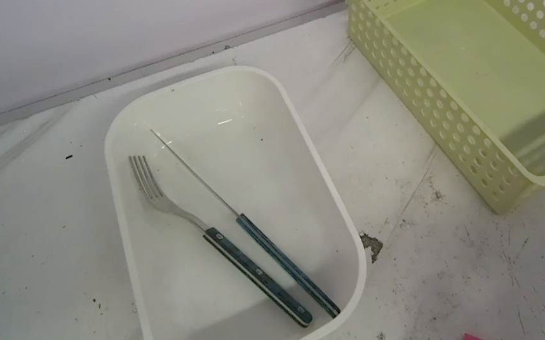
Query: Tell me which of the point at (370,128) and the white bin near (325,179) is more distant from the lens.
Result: the point at (370,128)
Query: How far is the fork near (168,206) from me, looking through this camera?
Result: 0.421 metres
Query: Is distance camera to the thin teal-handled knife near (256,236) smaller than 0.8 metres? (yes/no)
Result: yes
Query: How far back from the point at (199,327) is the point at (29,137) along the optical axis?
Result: 0.110 metres
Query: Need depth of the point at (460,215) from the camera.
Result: 0.397 metres
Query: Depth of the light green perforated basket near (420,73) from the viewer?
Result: 0.395 metres
